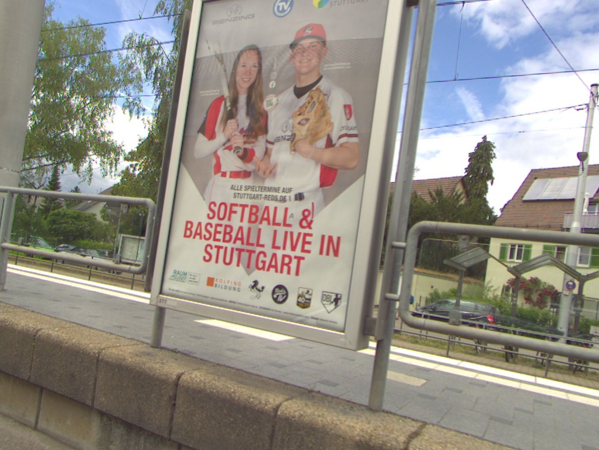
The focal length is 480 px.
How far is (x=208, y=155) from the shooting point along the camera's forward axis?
277 centimetres

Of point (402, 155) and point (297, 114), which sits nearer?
point (402, 155)

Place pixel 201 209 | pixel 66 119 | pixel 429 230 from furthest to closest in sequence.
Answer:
1. pixel 66 119
2. pixel 201 209
3. pixel 429 230

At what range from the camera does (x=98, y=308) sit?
14.0ft

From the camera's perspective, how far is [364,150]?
7.80 ft

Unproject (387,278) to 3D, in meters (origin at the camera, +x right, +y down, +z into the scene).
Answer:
(0.40, 0.23, 2.20)

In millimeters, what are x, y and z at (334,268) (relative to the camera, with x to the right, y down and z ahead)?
(170, 209, 2375)

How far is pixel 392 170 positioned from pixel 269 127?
702 millimetres

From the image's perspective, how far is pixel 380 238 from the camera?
7.53 feet

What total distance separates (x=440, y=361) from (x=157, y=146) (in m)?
12.7

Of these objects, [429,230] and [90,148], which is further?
[90,148]

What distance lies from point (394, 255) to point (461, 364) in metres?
9.22

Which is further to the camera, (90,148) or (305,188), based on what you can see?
(90,148)

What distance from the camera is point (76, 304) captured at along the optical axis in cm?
427

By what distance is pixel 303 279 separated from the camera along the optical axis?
7.92ft

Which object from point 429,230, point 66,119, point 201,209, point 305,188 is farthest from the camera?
point 66,119

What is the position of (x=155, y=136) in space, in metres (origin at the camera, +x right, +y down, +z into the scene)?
(-5.17, -3.04, 16.90)

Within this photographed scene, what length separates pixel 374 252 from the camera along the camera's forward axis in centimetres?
223

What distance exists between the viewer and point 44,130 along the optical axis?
25682 millimetres

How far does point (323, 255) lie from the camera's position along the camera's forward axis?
2398mm

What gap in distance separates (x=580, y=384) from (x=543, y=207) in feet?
90.5

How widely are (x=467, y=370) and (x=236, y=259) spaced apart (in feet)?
29.1

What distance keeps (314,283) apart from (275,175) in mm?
592
